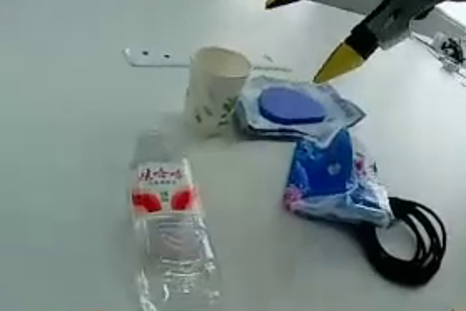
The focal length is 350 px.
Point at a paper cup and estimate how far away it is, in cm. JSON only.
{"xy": [214, 86], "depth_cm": 34.3}
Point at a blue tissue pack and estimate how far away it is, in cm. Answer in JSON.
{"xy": [331, 181], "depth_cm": 37.7}
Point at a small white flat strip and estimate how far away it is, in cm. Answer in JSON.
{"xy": [156, 57], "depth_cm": 48.1}
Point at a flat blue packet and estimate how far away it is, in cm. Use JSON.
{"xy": [296, 107], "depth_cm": 48.7}
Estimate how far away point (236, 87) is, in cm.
35.5
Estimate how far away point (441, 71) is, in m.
1.203
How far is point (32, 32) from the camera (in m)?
0.421
